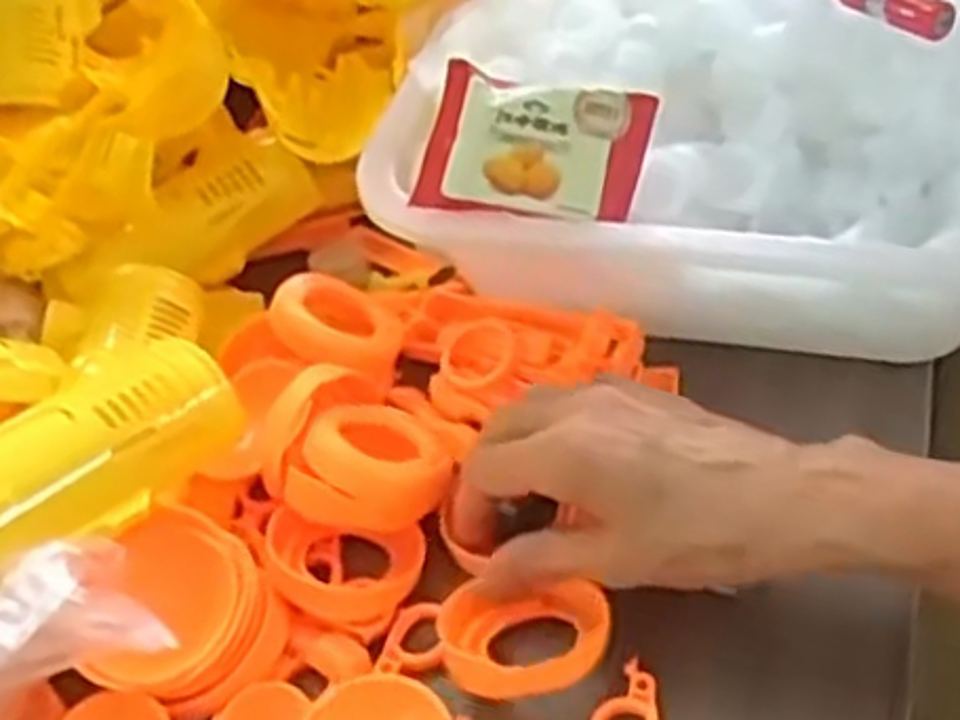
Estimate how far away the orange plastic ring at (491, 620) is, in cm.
42.7
